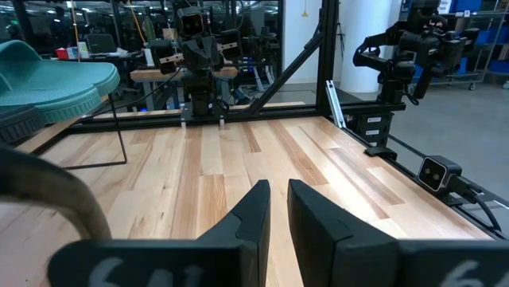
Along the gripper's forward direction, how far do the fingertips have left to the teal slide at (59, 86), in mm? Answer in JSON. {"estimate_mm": 232}
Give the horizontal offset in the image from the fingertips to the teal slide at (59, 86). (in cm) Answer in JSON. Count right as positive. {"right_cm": -26.1}
